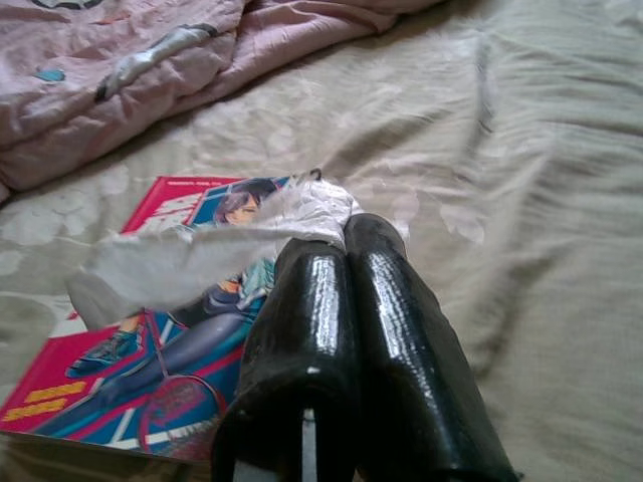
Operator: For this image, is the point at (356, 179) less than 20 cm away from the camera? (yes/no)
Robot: no
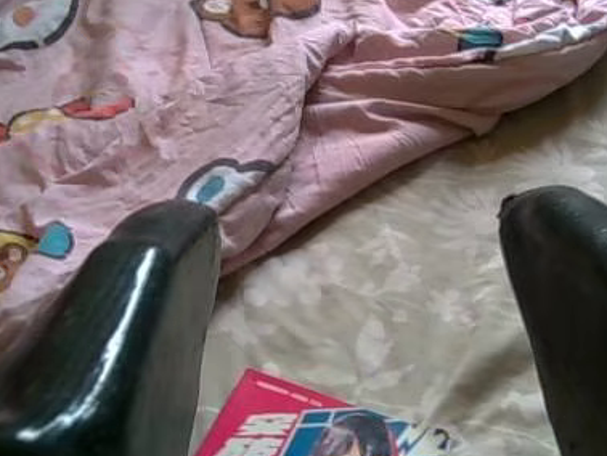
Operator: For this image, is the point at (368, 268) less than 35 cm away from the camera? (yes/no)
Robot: no
